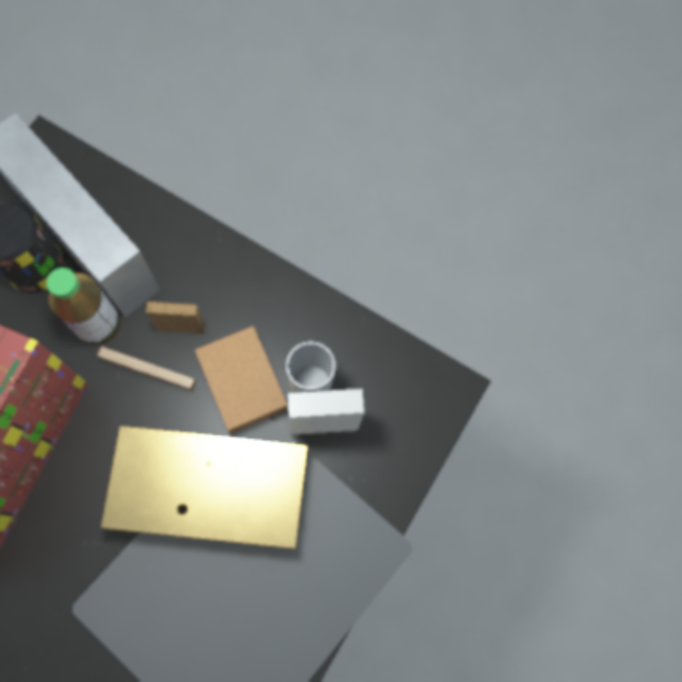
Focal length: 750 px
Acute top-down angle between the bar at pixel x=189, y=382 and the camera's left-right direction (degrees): 19 deg
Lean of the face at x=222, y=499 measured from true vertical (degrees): 90 deg
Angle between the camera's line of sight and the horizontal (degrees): 73 deg
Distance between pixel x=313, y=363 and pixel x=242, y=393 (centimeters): 9.5 centimetres
